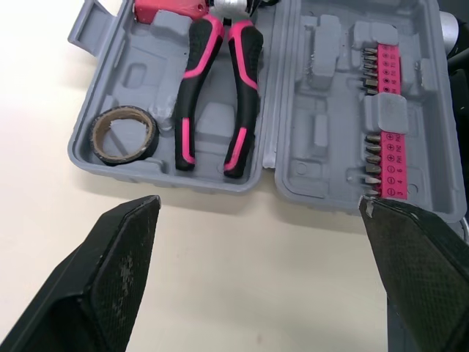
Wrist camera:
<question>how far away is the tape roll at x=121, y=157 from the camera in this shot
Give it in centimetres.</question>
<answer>~17.6 cm</answer>
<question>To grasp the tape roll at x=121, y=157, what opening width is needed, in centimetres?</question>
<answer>~4.2 cm</answer>
